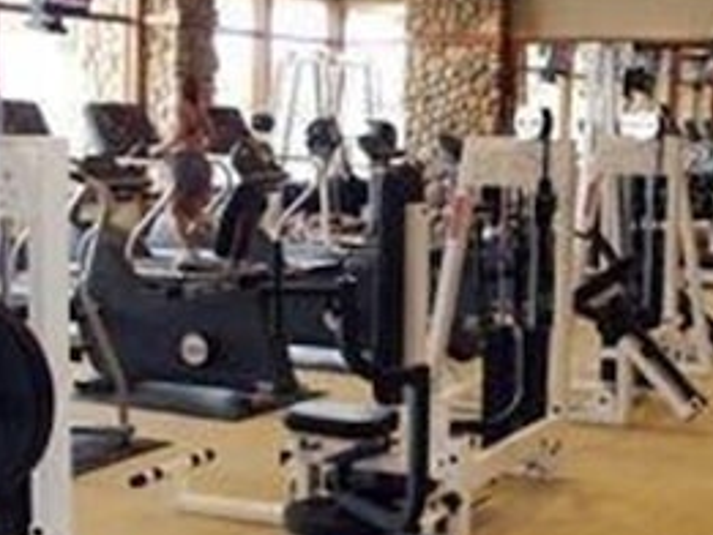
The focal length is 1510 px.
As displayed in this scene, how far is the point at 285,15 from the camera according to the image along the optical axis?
1544cm

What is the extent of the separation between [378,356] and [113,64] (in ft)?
28.7

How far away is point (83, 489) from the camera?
18.6 feet

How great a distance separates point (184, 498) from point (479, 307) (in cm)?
181

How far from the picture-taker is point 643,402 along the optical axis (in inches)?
294

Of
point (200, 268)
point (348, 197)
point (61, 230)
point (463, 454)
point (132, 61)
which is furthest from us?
point (132, 61)

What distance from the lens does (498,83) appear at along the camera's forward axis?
1491cm

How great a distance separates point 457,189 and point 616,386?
1.96 metres

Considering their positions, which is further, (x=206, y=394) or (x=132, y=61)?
(x=132, y=61)

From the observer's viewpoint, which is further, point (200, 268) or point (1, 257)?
point (200, 268)

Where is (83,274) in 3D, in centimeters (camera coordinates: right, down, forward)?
(-126, 3, 716)

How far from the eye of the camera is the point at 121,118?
36.1 feet

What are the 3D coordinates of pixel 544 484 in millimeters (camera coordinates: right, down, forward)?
(730, 842, 5820)

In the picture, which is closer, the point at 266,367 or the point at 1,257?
the point at 1,257

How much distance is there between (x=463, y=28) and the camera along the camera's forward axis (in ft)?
49.0

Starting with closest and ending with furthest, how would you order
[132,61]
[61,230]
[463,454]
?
[61,230], [463,454], [132,61]

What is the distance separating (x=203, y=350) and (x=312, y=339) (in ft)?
4.92

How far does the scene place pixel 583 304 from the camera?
21.9ft

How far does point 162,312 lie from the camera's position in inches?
287

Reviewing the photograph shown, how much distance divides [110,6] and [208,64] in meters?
0.95

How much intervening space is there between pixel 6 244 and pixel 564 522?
218 cm

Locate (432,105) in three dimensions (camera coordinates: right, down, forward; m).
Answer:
(0.77, -1.62, 15.10)

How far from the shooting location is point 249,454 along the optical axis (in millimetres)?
6234
